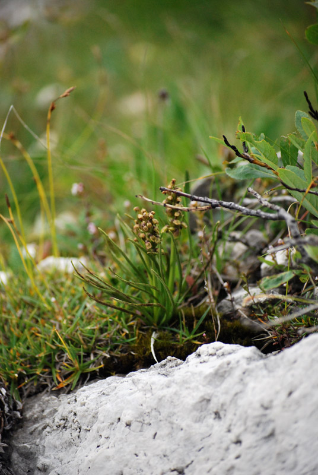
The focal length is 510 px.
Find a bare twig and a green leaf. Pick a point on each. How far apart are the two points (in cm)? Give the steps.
Bare twig: at (242, 209), depth ≈ 27.1 cm
Green leaf: at (308, 158), depth ≈ 27.8 cm
Gap across the image ≈ 4.6 cm
Depth gap = 27.8 − 27.1 = 0.7 cm
Total distance = √(gap across the image² + depth gap²) = √(4.6² + 0.7²) = 4.7 cm
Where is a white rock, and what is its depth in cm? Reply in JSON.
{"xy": [62, 264], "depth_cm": 45.4}
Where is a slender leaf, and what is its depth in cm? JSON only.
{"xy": [249, 172], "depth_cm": 30.5}
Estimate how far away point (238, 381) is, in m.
0.254
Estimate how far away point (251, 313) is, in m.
0.337
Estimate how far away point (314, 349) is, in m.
0.238
